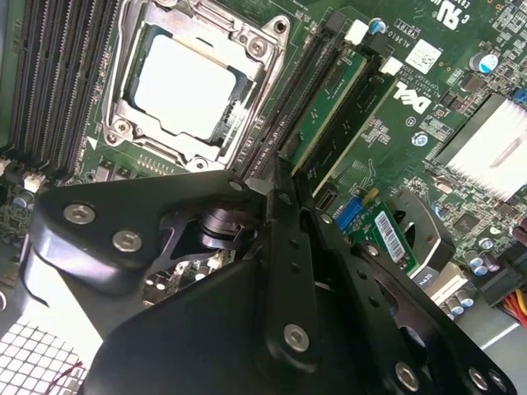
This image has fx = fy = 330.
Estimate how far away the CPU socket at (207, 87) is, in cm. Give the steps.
True size ≈ 7.8 cm
Opposite edges: (112, 69), (265, 99)
Size in pixels = √((265 - 112)² + (99 - 69)²) = 156 px
Depth = focal length · true size / size in pixels = 330 · 7.8 / 156 = 16.5 cm
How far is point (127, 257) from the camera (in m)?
0.070
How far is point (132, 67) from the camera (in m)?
0.160
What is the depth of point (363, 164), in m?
0.184
